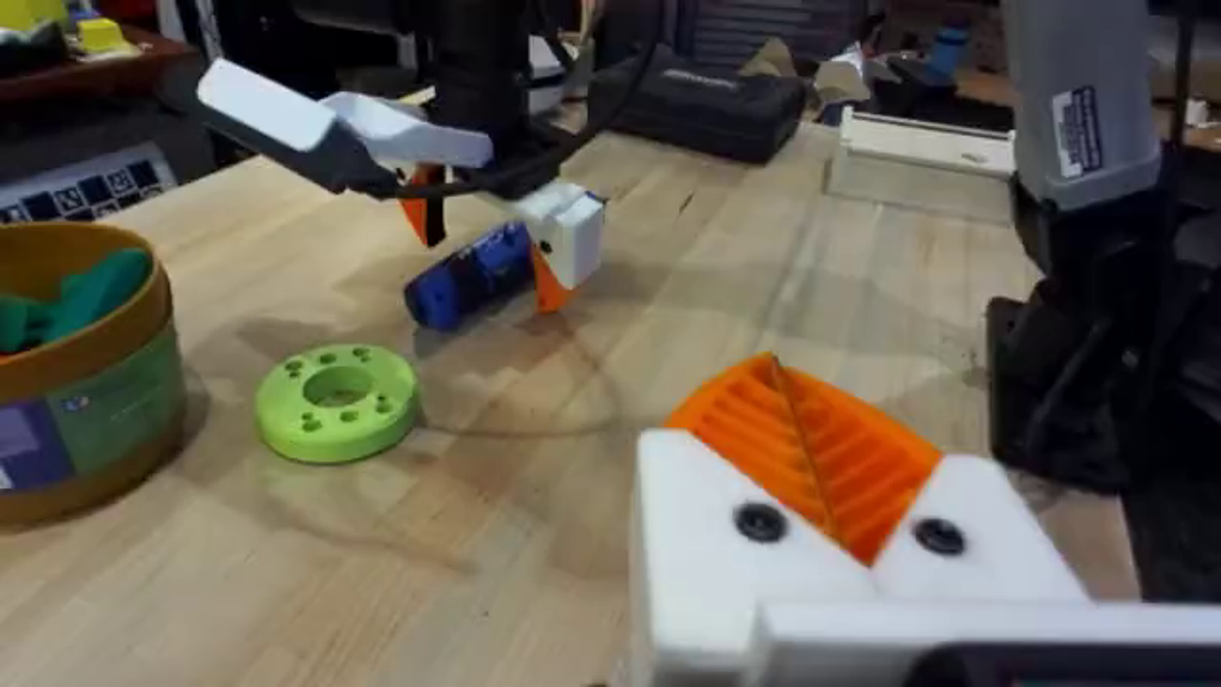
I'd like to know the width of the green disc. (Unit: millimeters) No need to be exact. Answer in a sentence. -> The estimated width of the green disc is 84 mm.
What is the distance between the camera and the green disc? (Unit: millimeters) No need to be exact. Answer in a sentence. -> Looking through the camera, the green disc is about 409 mm away.
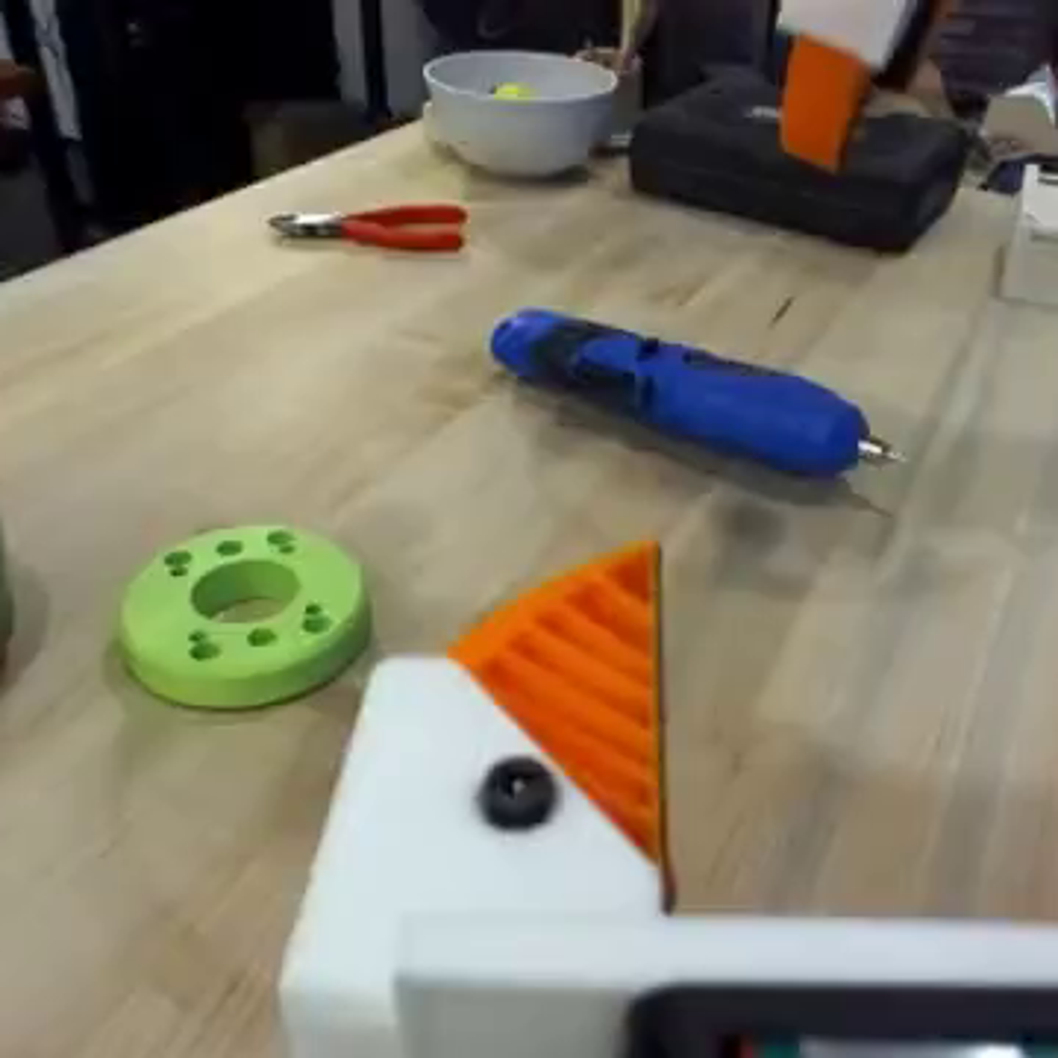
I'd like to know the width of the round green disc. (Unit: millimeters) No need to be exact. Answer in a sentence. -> The estimated width of the round green disc is 86 mm.
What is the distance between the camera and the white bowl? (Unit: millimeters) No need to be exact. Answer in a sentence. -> Looking through the camera, the white bowl is about 805 mm away.
